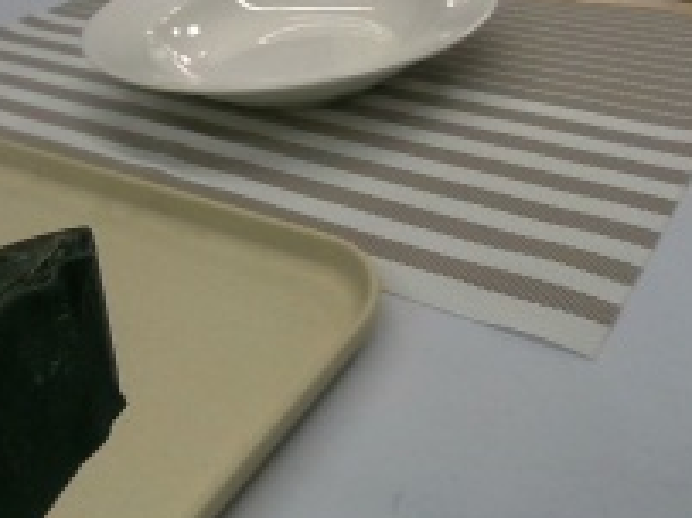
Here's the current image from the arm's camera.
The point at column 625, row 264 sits 9.8 inches from the camera.
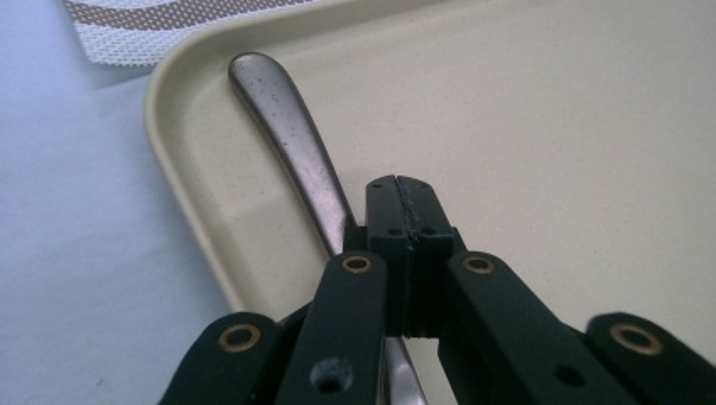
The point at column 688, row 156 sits 6.9 inches from the camera.
